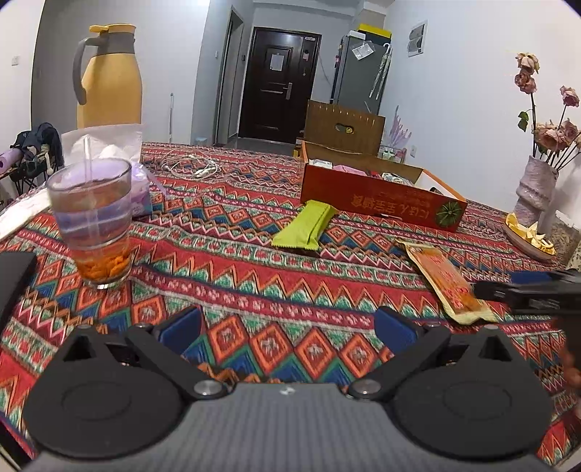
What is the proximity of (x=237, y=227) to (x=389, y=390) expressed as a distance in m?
0.314

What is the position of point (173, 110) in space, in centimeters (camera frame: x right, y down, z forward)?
(-120.1, -137.1, 241.2)

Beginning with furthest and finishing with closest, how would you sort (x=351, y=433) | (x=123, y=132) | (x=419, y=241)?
(x=419, y=241)
(x=123, y=132)
(x=351, y=433)

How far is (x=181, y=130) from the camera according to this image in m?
2.531

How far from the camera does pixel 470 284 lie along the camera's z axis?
1.065ft

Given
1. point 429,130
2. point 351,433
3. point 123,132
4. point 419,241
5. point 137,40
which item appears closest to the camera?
point 351,433

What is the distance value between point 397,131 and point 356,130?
4.129 feet

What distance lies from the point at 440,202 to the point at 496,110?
3.316ft

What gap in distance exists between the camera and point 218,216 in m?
0.371

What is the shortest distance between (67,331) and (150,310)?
0.266ft

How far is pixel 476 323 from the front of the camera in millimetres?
251

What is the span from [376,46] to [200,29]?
191.0 cm

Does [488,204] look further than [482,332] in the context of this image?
Yes

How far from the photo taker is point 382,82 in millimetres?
2593

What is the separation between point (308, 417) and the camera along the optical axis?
0.049 m

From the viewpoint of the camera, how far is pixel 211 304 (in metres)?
0.228

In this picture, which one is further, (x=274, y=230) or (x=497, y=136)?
(x=497, y=136)

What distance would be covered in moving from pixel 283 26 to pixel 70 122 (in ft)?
12.004

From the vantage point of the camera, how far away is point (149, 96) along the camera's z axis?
2.315 m

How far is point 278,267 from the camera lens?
293mm

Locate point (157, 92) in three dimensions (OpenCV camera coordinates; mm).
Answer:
(-1375, -1573, 2297)

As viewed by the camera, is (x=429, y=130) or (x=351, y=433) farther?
(x=429, y=130)

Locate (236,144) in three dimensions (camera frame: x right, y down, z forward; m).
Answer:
(-0.812, -1.524, 4.029)
